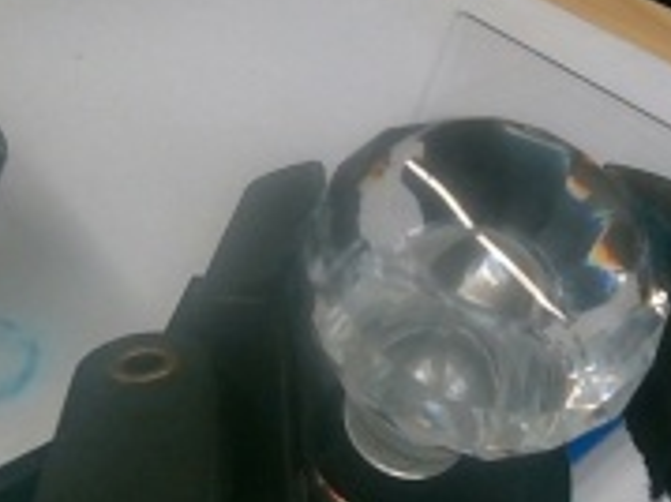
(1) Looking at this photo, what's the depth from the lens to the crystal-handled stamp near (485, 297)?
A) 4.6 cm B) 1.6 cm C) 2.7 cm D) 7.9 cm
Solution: D)
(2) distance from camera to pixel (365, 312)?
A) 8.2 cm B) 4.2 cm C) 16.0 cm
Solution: A)
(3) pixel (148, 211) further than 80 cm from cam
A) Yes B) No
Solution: B)
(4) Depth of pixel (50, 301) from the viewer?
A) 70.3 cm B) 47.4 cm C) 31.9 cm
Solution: C)
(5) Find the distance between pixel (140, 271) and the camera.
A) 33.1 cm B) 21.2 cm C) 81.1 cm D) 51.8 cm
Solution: A)
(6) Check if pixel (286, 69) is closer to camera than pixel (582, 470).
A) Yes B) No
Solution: B)
